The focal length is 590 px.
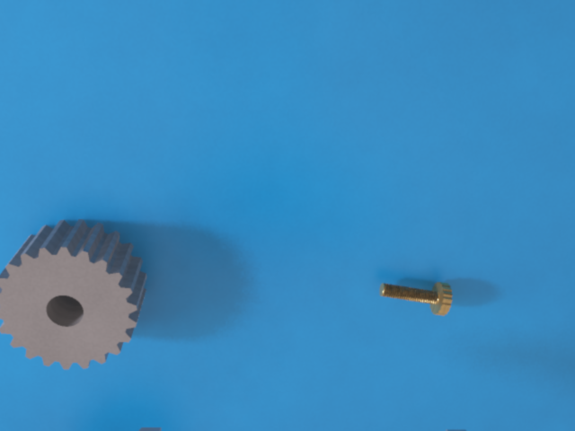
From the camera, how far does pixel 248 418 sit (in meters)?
0.192

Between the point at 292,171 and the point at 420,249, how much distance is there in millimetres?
45

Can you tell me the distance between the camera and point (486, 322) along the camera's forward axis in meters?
0.184

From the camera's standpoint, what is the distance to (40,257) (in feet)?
0.476

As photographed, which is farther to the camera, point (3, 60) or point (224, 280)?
point (224, 280)

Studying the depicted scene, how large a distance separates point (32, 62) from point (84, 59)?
0.042 feet

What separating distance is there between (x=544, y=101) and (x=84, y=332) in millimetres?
136

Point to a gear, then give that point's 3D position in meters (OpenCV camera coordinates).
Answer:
(76, 275), at (-0.053, 0.015, 0.148)

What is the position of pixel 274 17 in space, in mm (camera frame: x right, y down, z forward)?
(-3, -48, 144)

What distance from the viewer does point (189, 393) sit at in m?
0.186

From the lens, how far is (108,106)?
5.88 inches

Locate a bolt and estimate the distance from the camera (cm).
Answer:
(422, 295), 17.1 cm

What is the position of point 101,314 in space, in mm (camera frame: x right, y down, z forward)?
(-49, 26, 153)

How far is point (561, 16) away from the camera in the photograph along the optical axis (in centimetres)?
14.9

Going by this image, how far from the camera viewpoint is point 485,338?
0.186 m

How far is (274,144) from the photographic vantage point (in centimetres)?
15.7

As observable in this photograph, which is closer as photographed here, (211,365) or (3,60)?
(3,60)

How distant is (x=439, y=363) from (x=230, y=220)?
82 mm
